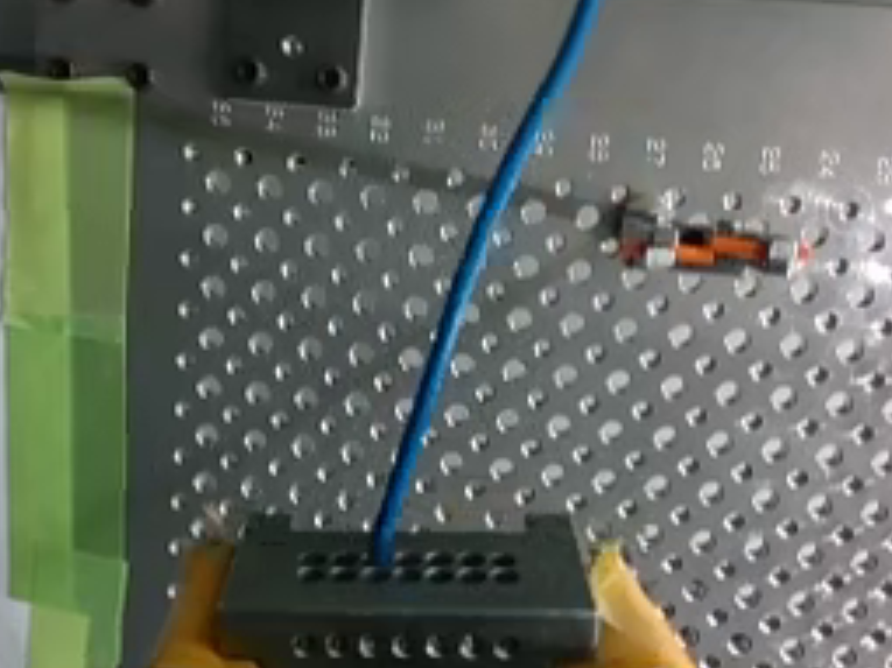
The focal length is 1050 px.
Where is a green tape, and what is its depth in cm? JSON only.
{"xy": [71, 117], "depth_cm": 40.2}
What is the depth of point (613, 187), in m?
0.385
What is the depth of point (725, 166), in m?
0.377
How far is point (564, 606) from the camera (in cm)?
11.4
